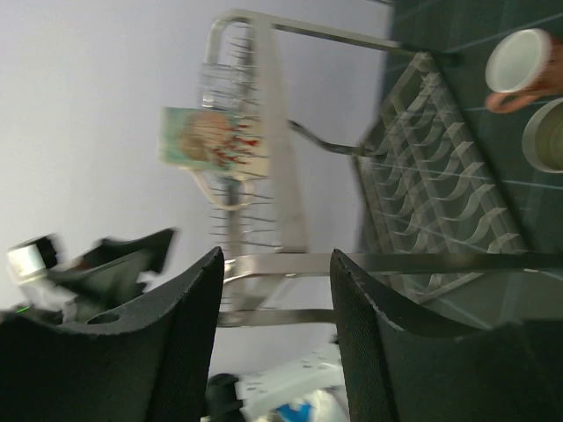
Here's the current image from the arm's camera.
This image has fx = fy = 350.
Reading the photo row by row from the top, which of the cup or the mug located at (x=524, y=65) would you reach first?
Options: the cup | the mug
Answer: the mug
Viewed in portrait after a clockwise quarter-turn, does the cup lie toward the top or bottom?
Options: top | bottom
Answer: bottom
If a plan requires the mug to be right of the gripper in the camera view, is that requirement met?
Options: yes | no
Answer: yes
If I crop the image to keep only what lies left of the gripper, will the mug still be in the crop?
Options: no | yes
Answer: no
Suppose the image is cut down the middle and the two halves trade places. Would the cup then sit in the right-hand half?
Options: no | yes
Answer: no
